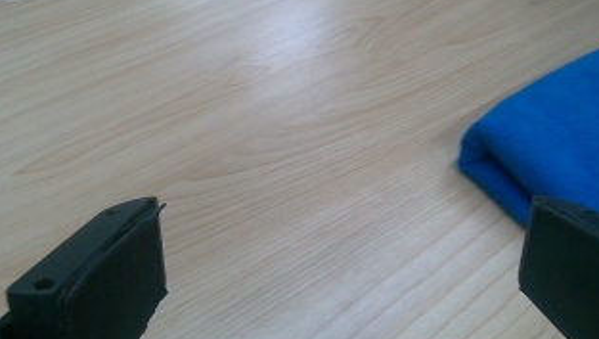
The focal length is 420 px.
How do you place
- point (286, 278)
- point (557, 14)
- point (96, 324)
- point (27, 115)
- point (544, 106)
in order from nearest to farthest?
point (96, 324) → point (286, 278) → point (544, 106) → point (27, 115) → point (557, 14)

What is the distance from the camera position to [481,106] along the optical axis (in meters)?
0.25

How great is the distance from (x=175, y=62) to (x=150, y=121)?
5.5cm

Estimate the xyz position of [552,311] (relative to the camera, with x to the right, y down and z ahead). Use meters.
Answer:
(0.052, 0.029, 0.085)

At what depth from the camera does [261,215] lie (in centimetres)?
20.3

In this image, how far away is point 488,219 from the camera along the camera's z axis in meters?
0.20

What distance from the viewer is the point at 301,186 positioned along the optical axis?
21.5 cm

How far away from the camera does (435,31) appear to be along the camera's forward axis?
30.0cm

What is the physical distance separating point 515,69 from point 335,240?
0.18 metres

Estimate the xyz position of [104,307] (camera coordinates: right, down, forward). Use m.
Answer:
(-0.033, 0.023, 0.069)

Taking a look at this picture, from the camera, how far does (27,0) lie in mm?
319

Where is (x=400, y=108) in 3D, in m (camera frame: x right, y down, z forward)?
(0.061, -0.036, 0.252)

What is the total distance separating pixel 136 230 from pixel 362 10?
11.00 inches

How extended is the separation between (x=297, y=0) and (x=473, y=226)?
0.22 metres

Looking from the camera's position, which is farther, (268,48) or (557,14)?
(557,14)

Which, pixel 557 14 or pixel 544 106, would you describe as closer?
pixel 544 106

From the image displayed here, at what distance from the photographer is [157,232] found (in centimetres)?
9.0

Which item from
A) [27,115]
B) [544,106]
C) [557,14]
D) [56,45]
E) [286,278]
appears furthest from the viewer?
[557,14]

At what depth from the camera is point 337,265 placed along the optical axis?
18.8cm

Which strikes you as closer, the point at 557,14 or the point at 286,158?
the point at 286,158

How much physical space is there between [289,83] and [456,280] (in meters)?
0.15

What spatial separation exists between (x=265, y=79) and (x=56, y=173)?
0.13 meters

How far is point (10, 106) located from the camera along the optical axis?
0.25 metres
